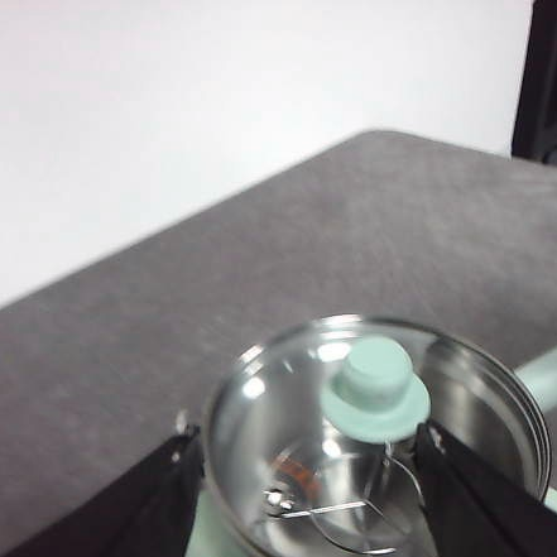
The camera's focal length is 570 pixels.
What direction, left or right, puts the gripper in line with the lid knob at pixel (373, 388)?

right

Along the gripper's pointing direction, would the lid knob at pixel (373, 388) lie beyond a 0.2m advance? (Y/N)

N.

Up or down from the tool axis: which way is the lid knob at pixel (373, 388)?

Down.

